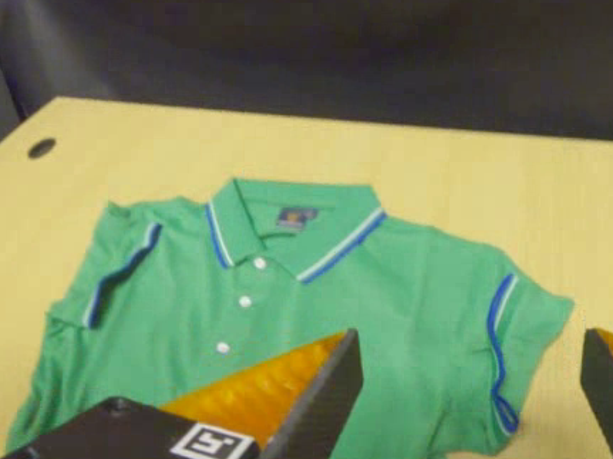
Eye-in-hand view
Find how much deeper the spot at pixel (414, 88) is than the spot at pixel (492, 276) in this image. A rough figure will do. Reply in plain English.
by 0.16 metres
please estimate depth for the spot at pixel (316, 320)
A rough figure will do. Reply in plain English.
The camera is 0.33 metres from the spot at pixel (316, 320).
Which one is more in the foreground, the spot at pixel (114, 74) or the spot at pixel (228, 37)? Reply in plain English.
The spot at pixel (228, 37).
